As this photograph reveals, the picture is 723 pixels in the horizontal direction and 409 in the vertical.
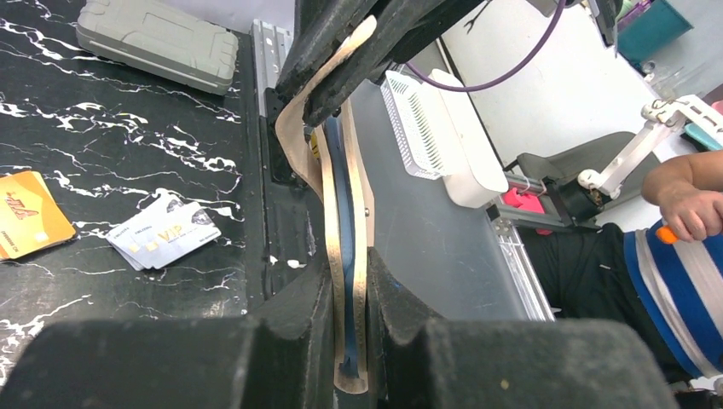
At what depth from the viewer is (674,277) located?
768 mm

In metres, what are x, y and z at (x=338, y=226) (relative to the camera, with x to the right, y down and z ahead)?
(-0.005, 0.005, 0.112)

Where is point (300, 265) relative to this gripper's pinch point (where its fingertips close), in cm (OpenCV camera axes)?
(-7.2, 6.1, 35.6)

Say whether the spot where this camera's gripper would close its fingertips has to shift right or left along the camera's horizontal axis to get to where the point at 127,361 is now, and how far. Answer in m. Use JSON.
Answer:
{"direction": "left", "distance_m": 0.017}

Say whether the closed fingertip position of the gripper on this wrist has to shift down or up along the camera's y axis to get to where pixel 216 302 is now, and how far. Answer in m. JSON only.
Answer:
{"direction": "down", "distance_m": 0.090}

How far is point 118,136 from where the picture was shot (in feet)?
1.518

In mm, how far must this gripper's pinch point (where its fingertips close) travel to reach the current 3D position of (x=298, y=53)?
77

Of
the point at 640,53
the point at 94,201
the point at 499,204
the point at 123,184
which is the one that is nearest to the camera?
the point at 94,201

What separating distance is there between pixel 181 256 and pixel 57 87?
0.272m

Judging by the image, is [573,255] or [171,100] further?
[573,255]

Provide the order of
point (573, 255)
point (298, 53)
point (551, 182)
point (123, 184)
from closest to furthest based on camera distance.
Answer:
point (298, 53) < point (123, 184) < point (573, 255) < point (551, 182)

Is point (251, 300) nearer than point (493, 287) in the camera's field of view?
Yes

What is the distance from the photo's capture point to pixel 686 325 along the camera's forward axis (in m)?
0.748

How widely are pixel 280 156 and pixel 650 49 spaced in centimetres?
240.6

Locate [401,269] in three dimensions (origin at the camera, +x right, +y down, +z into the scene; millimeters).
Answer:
(76, 99, 595)

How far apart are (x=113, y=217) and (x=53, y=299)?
101 mm

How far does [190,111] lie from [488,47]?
260.7 centimetres

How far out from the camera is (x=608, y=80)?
2.021 m

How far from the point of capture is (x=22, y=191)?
1.205 ft

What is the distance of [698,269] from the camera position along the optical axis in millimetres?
735

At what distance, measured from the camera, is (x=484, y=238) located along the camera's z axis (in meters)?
0.759

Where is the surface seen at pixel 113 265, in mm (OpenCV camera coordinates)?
(-255, 61, 386)

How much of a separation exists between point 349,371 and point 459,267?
594mm

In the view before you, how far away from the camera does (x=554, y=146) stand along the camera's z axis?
2.154 meters

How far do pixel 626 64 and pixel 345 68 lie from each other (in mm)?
2502

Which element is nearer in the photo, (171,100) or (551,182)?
(171,100)

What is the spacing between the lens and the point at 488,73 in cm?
260.8
